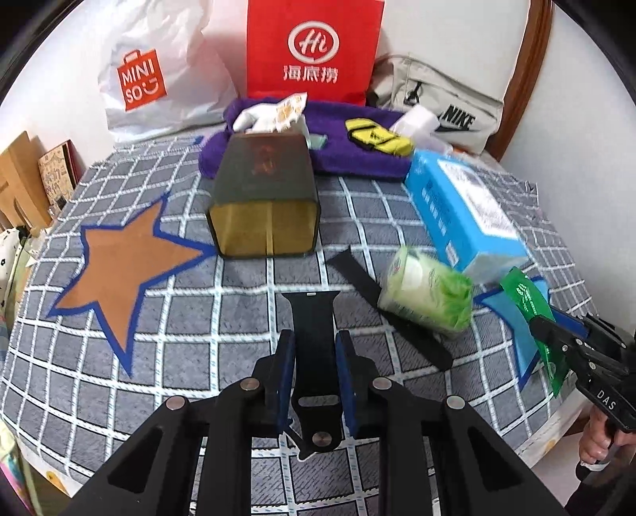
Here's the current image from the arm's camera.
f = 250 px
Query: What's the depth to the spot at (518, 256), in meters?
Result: 0.174m
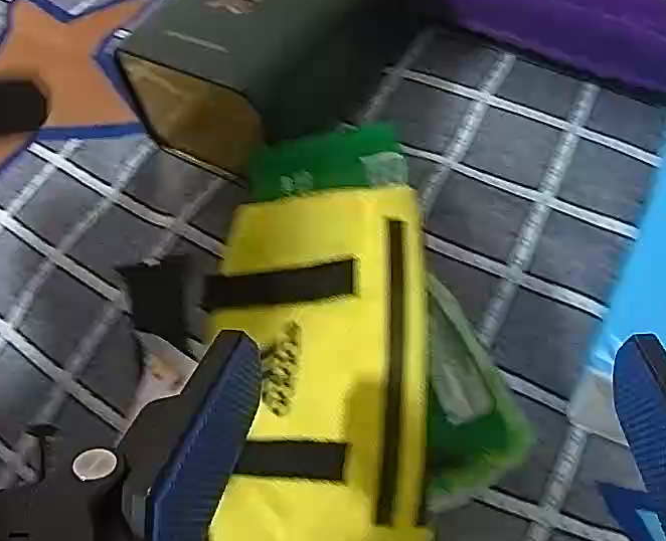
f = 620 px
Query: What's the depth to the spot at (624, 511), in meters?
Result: 0.174m
